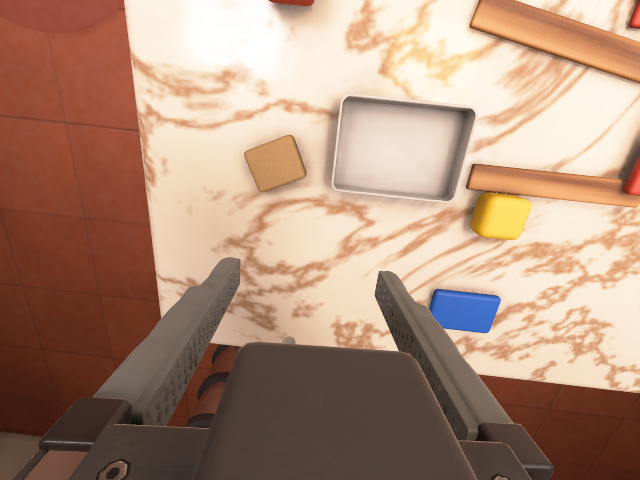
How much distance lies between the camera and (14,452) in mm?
1792

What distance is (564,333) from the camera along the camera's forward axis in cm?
39.8

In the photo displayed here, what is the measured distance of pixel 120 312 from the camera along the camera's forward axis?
4.945ft

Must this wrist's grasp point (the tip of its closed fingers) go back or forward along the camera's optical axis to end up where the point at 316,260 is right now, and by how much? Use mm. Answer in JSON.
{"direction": "forward", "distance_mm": 211}

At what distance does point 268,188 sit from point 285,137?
0.06 meters

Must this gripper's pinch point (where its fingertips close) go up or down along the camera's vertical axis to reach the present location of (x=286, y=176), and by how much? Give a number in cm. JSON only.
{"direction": "up", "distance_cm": 9.5}

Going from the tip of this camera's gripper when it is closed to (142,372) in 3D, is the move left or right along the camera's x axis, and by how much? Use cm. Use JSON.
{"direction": "left", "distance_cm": 4.3}

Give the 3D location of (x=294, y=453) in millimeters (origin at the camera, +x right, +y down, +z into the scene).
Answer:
(-3, 23, 31)

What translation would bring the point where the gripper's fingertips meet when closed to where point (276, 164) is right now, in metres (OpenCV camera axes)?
(-0.043, -0.108, 0.149)

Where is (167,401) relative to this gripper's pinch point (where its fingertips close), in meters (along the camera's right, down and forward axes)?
(-0.037, 0.023, -0.088)

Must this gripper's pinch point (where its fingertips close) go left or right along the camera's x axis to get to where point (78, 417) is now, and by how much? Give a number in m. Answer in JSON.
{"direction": "left", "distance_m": 0.047}

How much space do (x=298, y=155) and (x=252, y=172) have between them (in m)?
0.06

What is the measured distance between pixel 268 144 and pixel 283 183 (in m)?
0.04

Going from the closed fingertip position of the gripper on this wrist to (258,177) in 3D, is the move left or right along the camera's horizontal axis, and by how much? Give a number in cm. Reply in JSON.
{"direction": "left", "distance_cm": 6.5}

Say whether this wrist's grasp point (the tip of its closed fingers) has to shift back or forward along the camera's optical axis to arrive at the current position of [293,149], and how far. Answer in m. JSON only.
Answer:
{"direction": "forward", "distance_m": 0.143}

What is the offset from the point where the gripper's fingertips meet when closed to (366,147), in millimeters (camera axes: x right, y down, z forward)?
(60, -129, 156)

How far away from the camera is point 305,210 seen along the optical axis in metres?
0.35

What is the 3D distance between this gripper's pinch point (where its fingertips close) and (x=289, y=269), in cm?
22.1

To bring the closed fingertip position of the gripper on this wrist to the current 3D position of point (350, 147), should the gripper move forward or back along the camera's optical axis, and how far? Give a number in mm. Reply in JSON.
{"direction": "forward", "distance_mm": 156}

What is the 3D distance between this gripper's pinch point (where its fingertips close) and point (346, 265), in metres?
0.22
